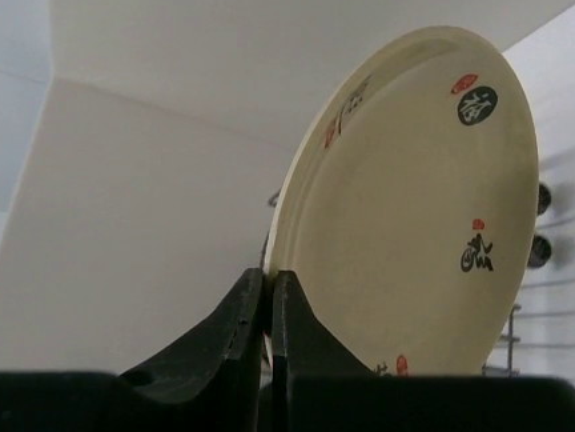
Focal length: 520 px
A string stretched from point 116,276 to point 574,294 would measure 66 centimetres.
Between point 565,127 and point 183,240, the one lying at greater depth is point 183,240.
From the viewpoint of this photo, point 163,23 is 68 centimetres away.
Relative to the camera, point 574,294 sits at a depth of 47 centimetres.
From the lens, point 116,276 is about 85 centimetres away.
The camera depth at point 337,42 is 67 centimetres.
Taking depth into account, point 337,42 and point 565,127 are 30 centimetres apart.
distance from point 163,23 to point 183,240 is roughly 36 centimetres
